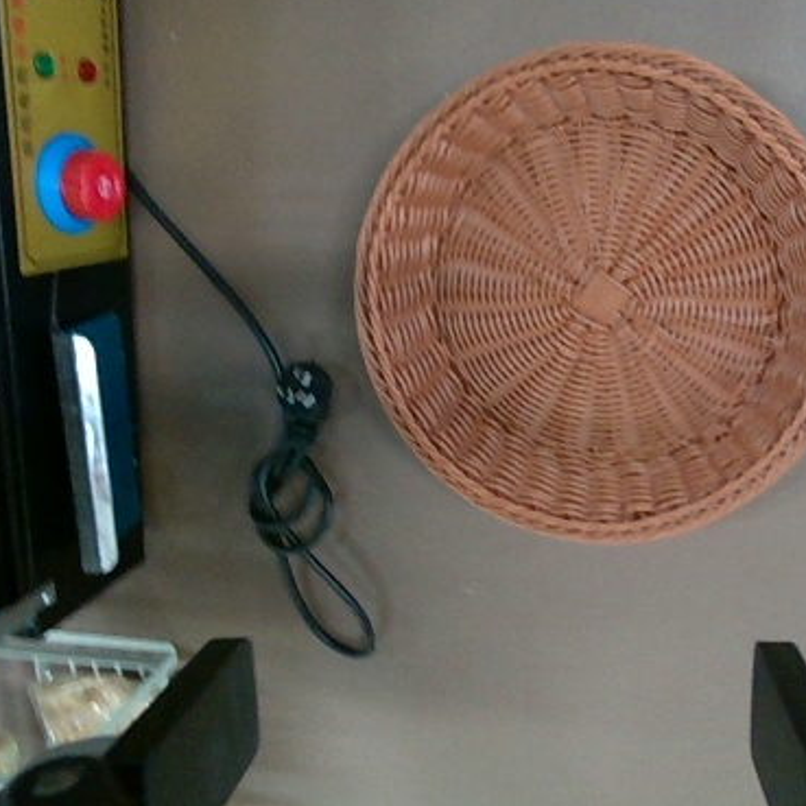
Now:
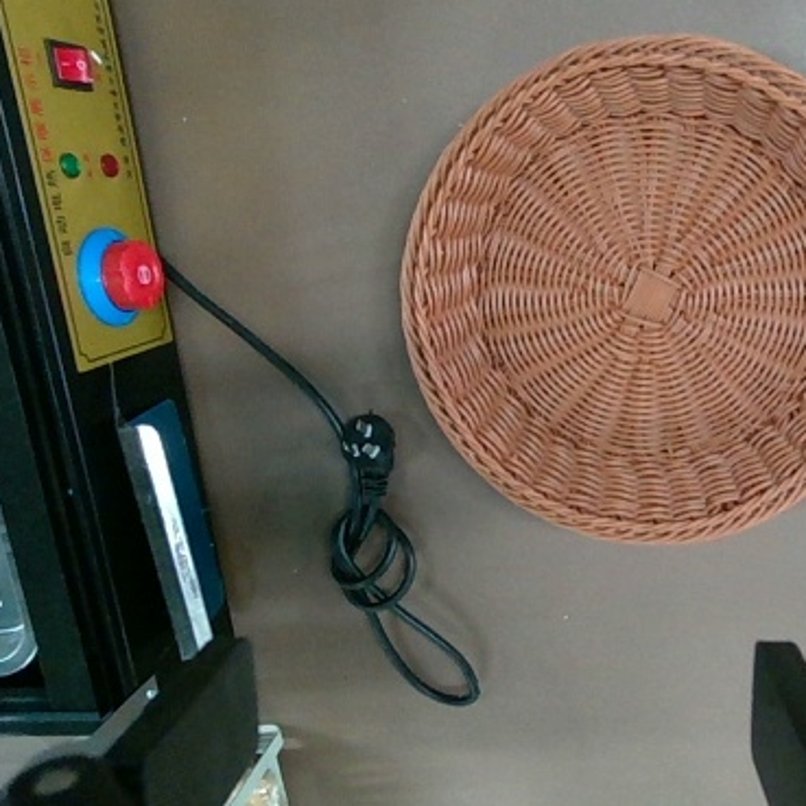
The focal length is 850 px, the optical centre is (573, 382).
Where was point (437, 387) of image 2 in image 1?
[378, 350]
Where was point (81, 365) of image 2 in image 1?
[25, 268]
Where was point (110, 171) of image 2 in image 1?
[86, 77]
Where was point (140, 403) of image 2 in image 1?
[81, 314]
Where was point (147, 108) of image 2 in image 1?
[137, 18]
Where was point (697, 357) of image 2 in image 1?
[637, 365]
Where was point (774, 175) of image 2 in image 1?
[742, 204]
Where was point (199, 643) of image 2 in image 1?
[105, 560]
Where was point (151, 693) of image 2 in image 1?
[48, 598]
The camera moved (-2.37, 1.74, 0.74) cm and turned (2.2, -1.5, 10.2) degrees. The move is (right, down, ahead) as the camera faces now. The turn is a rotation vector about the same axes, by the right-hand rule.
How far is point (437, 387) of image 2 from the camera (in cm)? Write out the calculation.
Match in image 1: (378, 350)
Lens distortion: small
Without the rotation = (378, 350) rotated by (-2.2, 1.5, -10.2) degrees = (401, 415)
Parallax in x = 401 - 437 = -36 px
Pixels from centre = 401 - 573 = -172 px
Depth = (focal length × move right - pixels from centre × move ahead) / parallax = (850 × (-2.37) - (-172) × 0.74) / (-36) = (-2014.5 - (-127.28)) / (-36) = -1887.22 / (-36) = 52.4 cm
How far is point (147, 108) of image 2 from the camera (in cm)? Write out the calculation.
Match in image 1: (137, 18)
Lens distortion: small
Without the rotation = (137, 18) rotated by (-2.2, 1.5, -10.2) degrees = (118, 139)
Parallax in y = 139 - 108 = 31 px
Pixels from centre = 139 - 382 = -243 px
Depth = (focal length × move down - pixels from centre × move ahead) / parallax = (850 × 1.74 - (-243) × 0.74) / 31 = (1479 - (-179.82)) / 31 = 1658.82 / 31 = 53.5 cm
